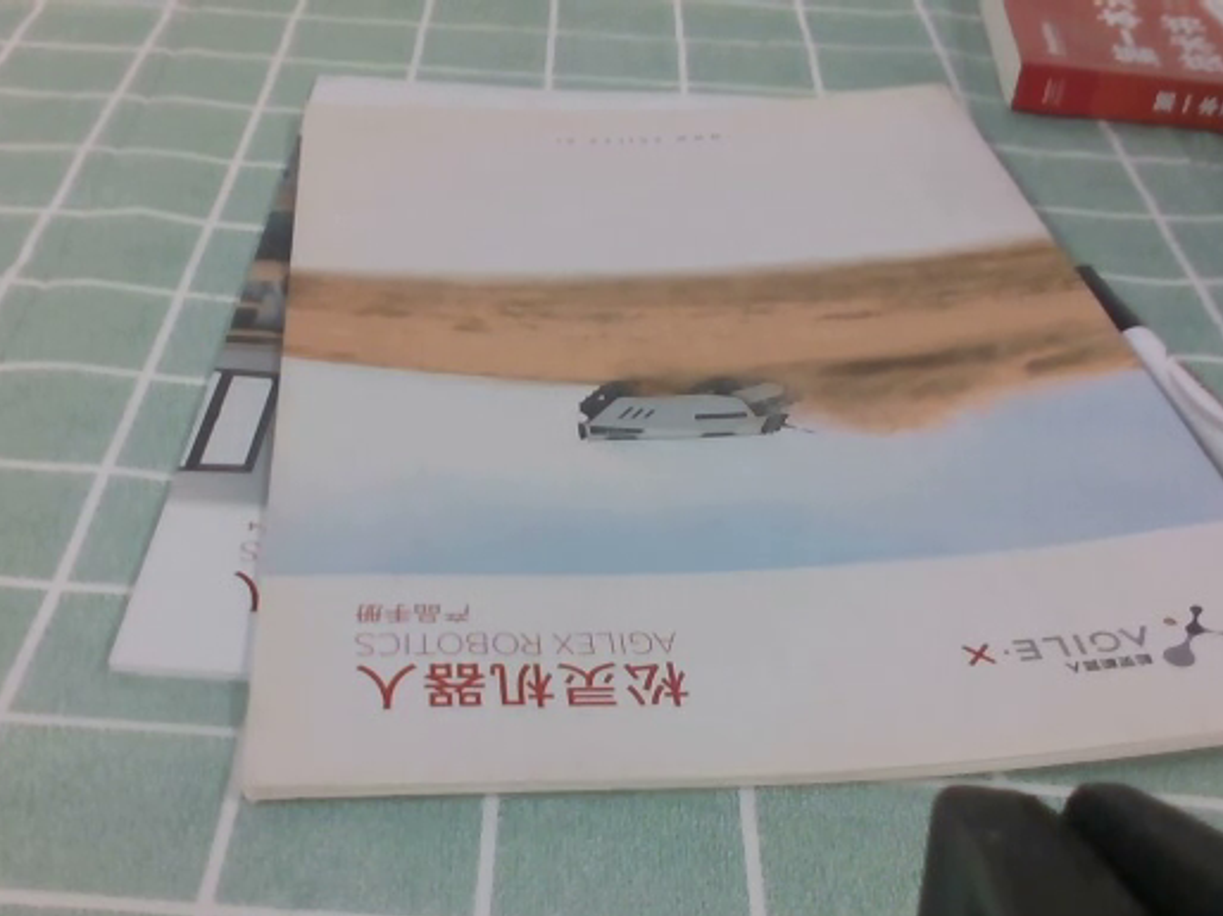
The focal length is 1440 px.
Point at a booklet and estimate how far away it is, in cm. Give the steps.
Pixel: (724, 450)
Edges: (279, 438), (1190, 438)
Size in the image = 1190 - 279 = 911 px
Real size ~ 22.4 cm
Distance from the camera = focal length * real size / size in the image = 1440 * 22.4 / 911 = 35.4 cm
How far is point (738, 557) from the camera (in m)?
0.33
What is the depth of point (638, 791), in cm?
28.2
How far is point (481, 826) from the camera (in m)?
0.28
